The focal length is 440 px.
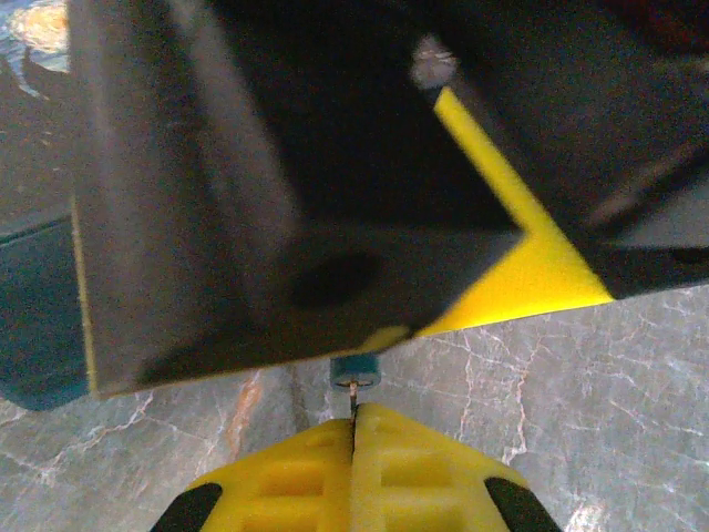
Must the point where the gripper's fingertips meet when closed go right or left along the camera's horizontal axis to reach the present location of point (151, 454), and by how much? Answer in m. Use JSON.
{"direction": "left", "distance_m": 0.058}

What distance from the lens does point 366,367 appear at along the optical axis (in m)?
0.09

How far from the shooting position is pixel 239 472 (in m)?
0.07

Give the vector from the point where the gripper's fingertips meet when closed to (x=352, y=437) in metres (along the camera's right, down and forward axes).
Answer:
(-0.001, -0.004, -0.015)

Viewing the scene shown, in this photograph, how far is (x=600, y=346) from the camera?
160 millimetres

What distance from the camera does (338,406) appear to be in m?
0.14

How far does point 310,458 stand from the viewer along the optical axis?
0.234 feet

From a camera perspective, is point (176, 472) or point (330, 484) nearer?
point (330, 484)

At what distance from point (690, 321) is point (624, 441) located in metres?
0.06

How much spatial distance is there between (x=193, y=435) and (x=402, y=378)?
67 mm

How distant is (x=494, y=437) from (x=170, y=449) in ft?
0.33

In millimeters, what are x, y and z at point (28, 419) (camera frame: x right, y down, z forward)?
(-94, 44, 126)

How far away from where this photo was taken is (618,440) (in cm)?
14.1

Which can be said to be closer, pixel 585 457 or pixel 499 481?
pixel 499 481

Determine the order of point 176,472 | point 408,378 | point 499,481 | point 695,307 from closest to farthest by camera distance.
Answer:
point 499,481 < point 176,472 < point 408,378 < point 695,307

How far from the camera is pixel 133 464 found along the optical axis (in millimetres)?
123

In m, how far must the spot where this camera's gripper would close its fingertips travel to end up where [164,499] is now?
0.07

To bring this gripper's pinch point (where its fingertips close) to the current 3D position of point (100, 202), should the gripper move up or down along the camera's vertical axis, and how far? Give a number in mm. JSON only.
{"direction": "up", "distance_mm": 40}

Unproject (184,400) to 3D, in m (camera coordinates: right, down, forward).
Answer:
(-0.051, 0.041, 0.134)

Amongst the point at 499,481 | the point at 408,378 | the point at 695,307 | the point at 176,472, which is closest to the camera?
the point at 499,481

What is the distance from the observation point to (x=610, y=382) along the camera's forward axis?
0.499ft

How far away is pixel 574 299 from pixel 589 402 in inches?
3.66

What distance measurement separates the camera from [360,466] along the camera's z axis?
6.7 cm

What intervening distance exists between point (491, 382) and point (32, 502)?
0.14 metres

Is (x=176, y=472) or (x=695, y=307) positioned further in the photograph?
(x=695, y=307)

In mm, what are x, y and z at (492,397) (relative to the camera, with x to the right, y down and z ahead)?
(48, 43, 145)

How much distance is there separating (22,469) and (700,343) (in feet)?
0.76
